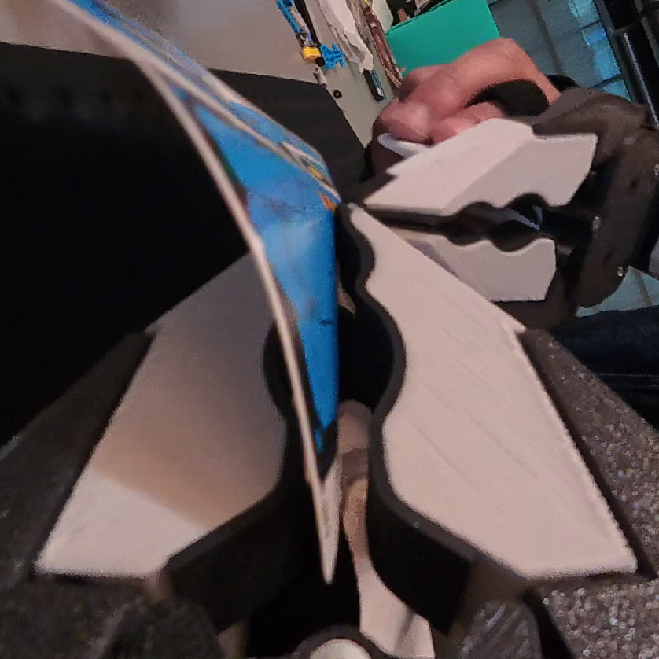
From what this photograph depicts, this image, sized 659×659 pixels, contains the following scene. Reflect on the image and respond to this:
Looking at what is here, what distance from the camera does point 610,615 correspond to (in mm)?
62

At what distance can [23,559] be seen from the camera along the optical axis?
2.68 inches

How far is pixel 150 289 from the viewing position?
17.4 cm

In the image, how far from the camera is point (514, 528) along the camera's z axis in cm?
7.0

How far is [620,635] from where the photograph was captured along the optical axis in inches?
2.39

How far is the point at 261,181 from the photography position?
9.5cm

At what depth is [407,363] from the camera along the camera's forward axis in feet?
0.295

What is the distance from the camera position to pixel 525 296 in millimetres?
226

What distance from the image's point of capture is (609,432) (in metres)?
0.080
